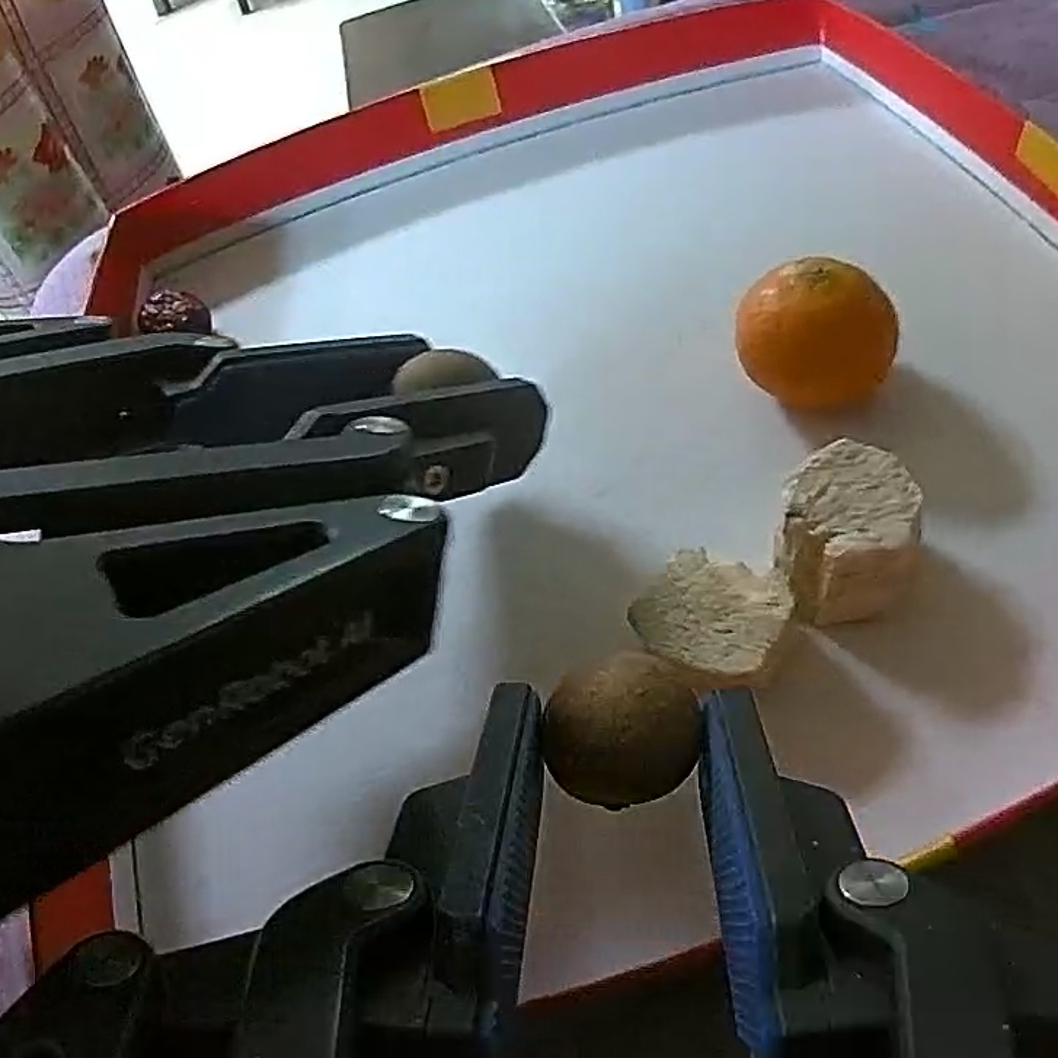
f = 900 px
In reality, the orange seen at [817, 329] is 3.3 centimetres wide.
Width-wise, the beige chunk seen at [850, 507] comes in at 2.4 centimetres.
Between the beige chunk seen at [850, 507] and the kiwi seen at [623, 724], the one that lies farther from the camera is the beige chunk.
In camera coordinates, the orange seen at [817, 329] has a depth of 16.9 centimetres.
